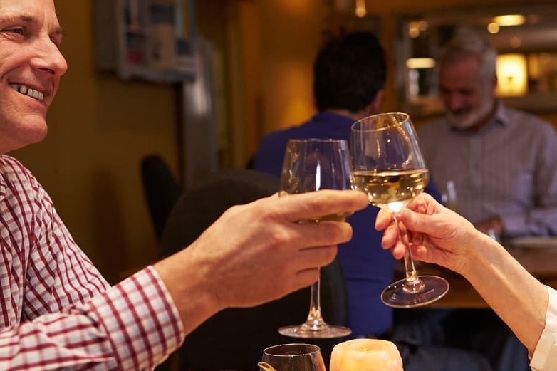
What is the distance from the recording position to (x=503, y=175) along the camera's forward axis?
14.8 feet

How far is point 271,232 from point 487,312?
2.59 m

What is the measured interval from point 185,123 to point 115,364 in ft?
18.5

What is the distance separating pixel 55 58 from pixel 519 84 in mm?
7948

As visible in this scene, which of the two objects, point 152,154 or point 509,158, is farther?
point 152,154

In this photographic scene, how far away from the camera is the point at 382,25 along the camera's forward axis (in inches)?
373

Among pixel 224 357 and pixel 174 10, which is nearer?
pixel 224 357

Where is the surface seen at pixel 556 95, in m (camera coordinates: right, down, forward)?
(2.73, -0.88, 8.91)

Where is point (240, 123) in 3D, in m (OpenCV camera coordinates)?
(-0.33, -0.54, 8.02)

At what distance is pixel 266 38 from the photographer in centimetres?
815

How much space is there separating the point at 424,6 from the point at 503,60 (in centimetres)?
101

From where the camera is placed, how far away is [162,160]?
5.56 metres

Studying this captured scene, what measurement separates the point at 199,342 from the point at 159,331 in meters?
1.19

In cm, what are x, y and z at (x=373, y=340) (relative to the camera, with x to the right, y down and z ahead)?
(15, 24, 142)

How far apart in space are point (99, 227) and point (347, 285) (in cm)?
306

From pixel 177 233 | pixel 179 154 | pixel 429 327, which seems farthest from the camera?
pixel 179 154

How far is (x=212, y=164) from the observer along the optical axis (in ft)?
23.5

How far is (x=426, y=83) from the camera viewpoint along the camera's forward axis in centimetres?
934

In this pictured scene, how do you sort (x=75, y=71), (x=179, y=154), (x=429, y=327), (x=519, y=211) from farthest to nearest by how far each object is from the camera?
(x=179, y=154)
(x=75, y=71)
(x=519, y=211)
(x=429, y=327)

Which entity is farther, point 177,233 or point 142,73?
point 142,73

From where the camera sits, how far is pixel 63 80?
17.0 ft

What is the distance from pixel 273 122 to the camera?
836 centimetres

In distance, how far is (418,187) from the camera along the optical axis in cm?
134
